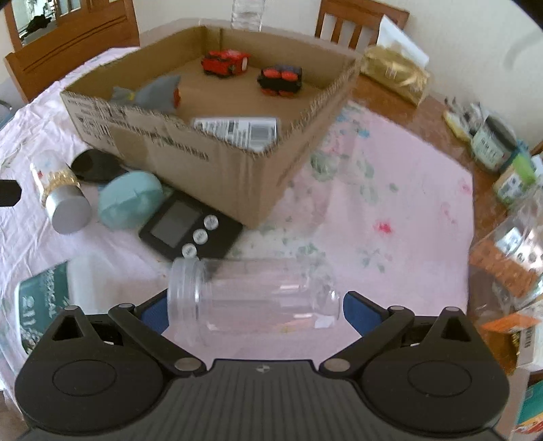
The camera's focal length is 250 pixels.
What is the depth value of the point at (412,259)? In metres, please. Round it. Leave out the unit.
0.19

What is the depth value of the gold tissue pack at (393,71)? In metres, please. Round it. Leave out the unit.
0.33

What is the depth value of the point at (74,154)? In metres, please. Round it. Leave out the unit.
0.23

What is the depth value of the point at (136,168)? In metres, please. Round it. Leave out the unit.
0.21

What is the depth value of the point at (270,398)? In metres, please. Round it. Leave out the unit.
0.05

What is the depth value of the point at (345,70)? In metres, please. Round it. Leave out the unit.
0.26

